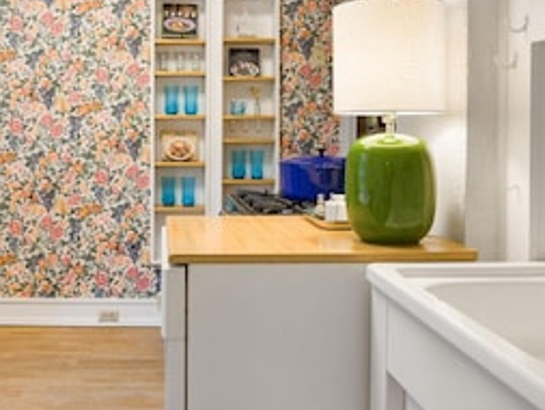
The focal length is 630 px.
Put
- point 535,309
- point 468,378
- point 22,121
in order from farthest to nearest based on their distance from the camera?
point 22,121, point 535,309, point 468,378

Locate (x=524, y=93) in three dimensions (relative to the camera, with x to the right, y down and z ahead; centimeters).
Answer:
(53, -25, 148)

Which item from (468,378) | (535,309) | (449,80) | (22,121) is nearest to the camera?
(468,378)

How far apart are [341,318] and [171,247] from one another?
1.33 feet

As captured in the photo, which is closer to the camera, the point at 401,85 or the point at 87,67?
the point at 401,85

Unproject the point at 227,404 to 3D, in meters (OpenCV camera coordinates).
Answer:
(-0.11, 0.44, 1.47)

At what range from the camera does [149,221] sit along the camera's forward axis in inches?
147

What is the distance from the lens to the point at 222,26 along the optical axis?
142 inches

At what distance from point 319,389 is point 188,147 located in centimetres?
239

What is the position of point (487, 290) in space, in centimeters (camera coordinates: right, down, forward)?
(39, 15, 135)

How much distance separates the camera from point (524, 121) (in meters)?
1.49

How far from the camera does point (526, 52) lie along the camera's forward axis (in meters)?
1.47

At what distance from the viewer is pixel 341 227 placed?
1779mm

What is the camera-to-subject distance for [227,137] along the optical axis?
146 inches

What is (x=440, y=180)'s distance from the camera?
173 cm

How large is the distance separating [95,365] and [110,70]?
168 cm

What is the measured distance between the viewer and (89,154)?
366 cm

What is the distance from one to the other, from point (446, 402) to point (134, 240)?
287 centimetres

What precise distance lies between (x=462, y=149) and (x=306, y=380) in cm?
65

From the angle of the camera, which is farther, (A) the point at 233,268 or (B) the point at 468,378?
(A) the point at 233,268

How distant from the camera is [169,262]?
1409mm

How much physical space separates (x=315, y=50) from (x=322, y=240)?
2420 mm
